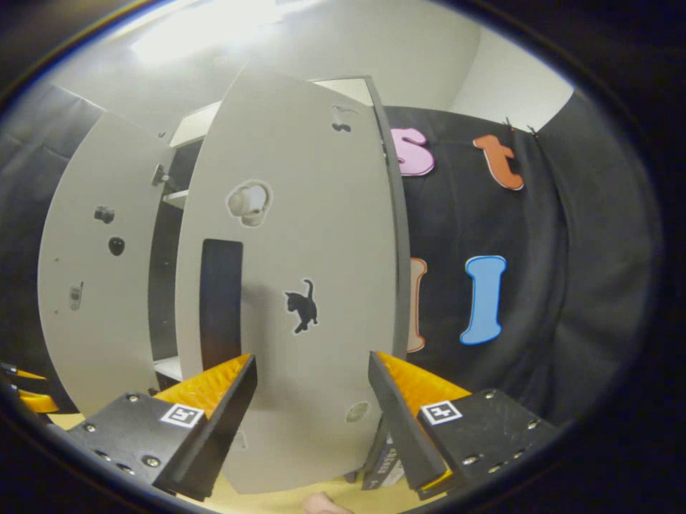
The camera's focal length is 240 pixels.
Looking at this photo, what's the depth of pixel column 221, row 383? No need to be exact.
9 cm.
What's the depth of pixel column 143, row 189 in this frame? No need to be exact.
34 cm.
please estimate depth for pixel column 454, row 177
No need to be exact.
66 cm.
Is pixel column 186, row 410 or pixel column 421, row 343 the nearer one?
Pixel column 186, row 410.
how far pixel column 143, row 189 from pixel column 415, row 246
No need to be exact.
73 cm.
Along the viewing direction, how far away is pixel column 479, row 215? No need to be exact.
64 cm.
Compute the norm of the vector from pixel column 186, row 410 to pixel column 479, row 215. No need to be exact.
81 cm.
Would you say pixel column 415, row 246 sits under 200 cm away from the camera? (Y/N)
Y.
